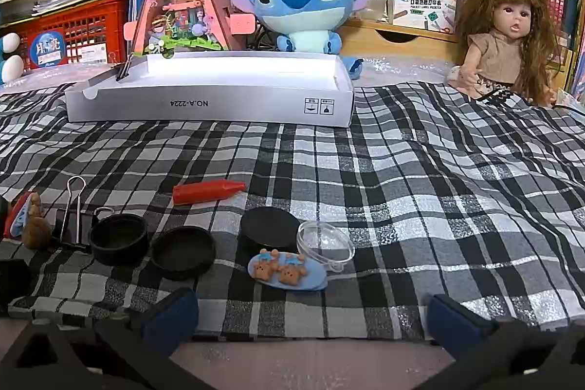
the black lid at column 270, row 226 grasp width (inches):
1.2
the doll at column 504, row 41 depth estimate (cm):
47.8
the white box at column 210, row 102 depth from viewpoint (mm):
309
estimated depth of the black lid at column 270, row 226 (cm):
18.7
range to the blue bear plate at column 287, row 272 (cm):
16.0
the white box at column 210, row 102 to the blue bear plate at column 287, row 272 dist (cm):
21.2
